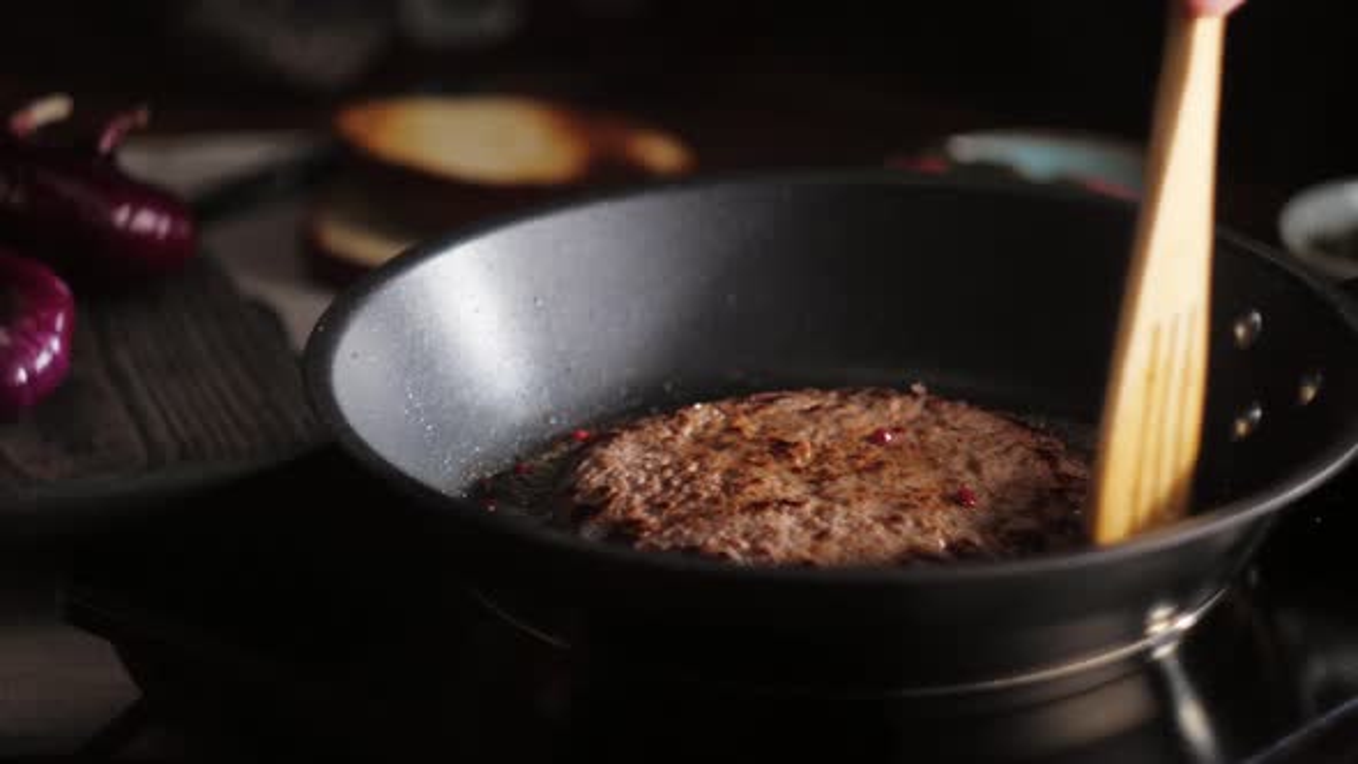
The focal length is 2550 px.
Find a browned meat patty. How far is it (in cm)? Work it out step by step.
Position in the image: (834, 479)
Opposite edges: (567, 479), (1087, 484)
Size in pixels = sqrt((1087 - 567)**2 + (484 - 479)**2) = 520 px
Actual size ~ 12.0 cm
Distance from the camera = focal length * actual size / size in pixels = 2550 * 12.0 / 520 = 58.8 cm
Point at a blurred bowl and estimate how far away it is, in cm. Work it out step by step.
Position in the image: (1053, 157)
Opposite edges: (944, 141), (1140, 169)
Size in pixels = sqrt((1140 - 944)**2 + (169 - 141)**2) = 198 px
Actual size ~ 7.0 cm
Distance from the camera = focal length * actual size / size in pixels = 2550 * 7.0 / 198 = 90.2 cm
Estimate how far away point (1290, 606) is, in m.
0.560
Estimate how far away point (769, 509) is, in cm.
57.1
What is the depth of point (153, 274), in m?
0.756
